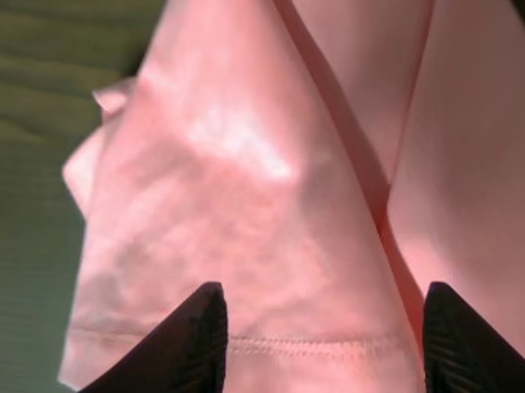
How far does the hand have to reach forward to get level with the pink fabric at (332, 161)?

5 centimetres

